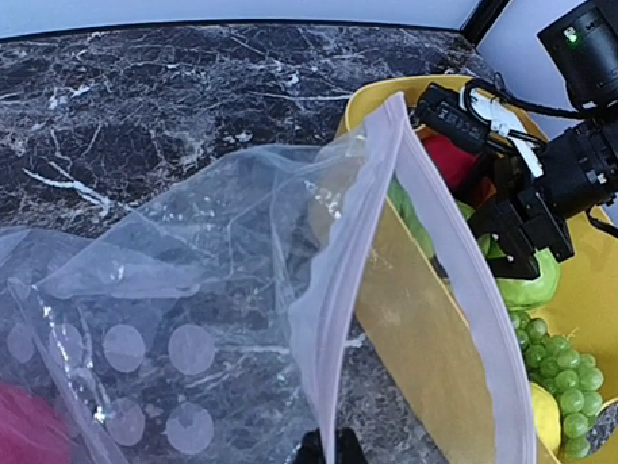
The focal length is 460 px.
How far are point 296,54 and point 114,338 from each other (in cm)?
36.8

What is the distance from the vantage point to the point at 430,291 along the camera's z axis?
0.26m

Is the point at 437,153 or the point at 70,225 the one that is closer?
the point at 70,225

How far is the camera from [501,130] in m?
0.28

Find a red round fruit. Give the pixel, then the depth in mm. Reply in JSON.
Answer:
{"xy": [0, 451], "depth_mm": 194}

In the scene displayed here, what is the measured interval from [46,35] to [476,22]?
25.84 inches

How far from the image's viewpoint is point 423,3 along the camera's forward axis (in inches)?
25.08

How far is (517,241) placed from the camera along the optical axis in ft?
0.94

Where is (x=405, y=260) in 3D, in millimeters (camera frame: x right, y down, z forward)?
(56, 17, 269)

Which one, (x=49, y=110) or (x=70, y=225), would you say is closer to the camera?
(x=70, y=225)

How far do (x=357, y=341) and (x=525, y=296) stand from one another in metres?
0.14

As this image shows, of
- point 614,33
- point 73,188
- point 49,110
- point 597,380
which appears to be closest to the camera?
point 614,33

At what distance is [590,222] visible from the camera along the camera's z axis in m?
0.33

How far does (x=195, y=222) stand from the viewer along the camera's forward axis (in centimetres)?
32.6

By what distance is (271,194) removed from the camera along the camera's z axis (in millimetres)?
356

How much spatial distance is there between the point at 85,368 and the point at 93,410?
2.6 cm

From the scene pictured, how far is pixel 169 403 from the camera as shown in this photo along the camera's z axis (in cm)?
26.1

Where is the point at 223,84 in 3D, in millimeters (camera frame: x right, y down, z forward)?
(-84, -144, 434)
